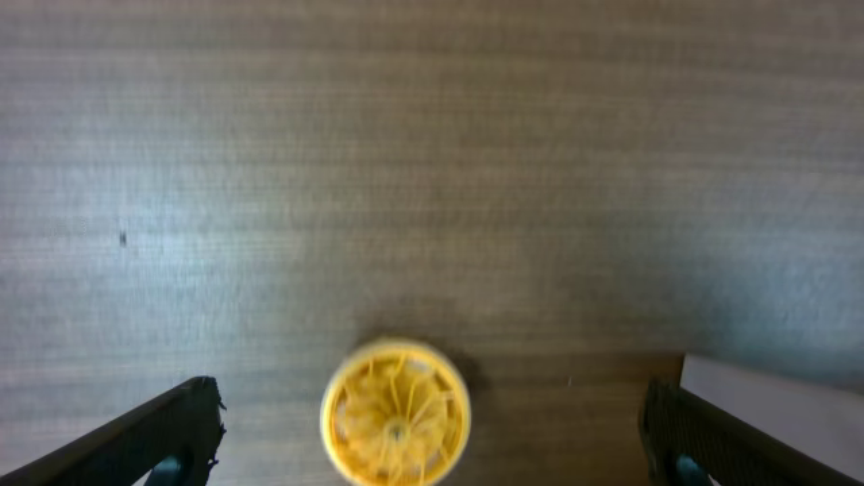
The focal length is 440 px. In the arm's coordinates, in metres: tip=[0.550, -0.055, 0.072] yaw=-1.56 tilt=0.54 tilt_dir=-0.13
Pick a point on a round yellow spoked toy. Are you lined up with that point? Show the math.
Round yellow spoked toy: at (397, 405)
Where the gripper would land: (415, 355)
Gap right in the picture ≈ -0.006 m
Gap up in the picture ≈ -0.016 m
Picture right, in the arm's axes = (cos(yaw), sin(yaw)) = (cos(-1.56), sin(-1.56)) = (0.011, -1.000)
Picture up, in the arm's axes = (-sin(yaw), cos(yaw)) = (1.000, 0.011)
Move = gap right · picture right + gap up · picture up = -0.006 · (0.011, -1.000) + (-0.016) · (1.000, 0.011) = (-0.016, 0.006) m
New position = tip + move = (0.550, -0.055) + (-0.016, 0.006) = (0.534, -0.049) m
Length of the move = √((-0.016)² + 0.006²) = 0.017 m
Lined up (within 0.02 m)? 0.017 < 0.02, so yes
